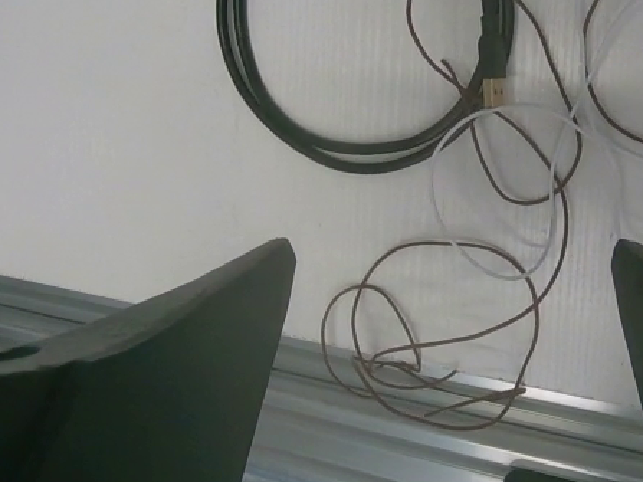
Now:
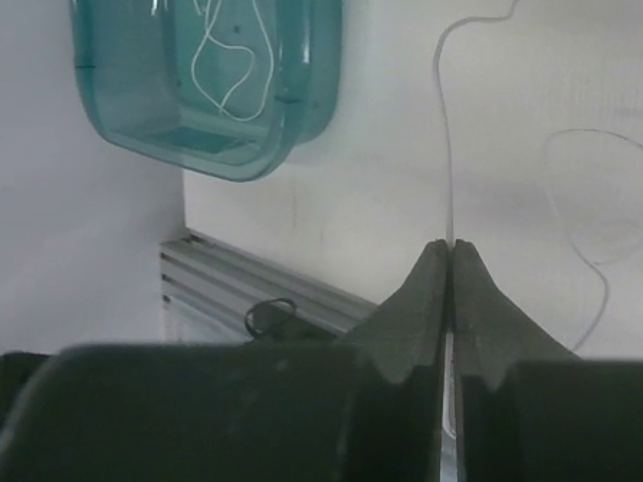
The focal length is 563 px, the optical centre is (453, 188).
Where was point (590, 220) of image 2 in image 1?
[121, 122]
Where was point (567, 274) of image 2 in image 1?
[113, 186]
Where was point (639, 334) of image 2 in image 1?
[186, 240]
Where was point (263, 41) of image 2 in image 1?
out of view
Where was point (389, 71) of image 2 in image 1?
out of view
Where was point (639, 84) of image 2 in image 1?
out of view
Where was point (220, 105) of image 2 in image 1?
out of view
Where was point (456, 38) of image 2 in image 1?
out of view
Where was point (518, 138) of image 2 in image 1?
[38, 37]
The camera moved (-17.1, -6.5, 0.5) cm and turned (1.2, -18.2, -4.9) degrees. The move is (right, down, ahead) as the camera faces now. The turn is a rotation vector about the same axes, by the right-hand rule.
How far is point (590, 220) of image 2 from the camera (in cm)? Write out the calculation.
Match in image 1: (121, 122)
Lens distortion: small
Without the rotation = (121, 122) rotated by (-1.2, 18.2, 4.9) degrees = (336, 123)
Disparity in x = 336 − 590 = -254 px
Pixels from centre = 336 − 453 = -117 px
Depth = (focal length × move right − pixels from centre × move ahead) ÷ disparity = (563 × (-17.1) − (-117) × 0.5) ÷ (-254) = (-9627.3 − (-58.5)) ÷ (-254) = -9568.8 ÷ (-254) = 37.7 cm
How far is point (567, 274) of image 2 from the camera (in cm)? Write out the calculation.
Match in image 1: (113, 186)
Lens distortion: small
Without the rotation = (113, 186) rotated by (-1.2, 18.2, 4.9) degrees = (324, 179)
Disparity in x = 324 − 567 = -243 px
Pixels from centre = 324 − 453 = -129 px
Depth = (focal length × move right − pixels from centre × move ahead) ÷ disparity = (563 × (-17.1) − (-129) × 0.5) ÷ (-243) = (-9627.3 − (-64.5)) ÷ (-243) = -9562.8 ÷ (-243) = 39.4 cm
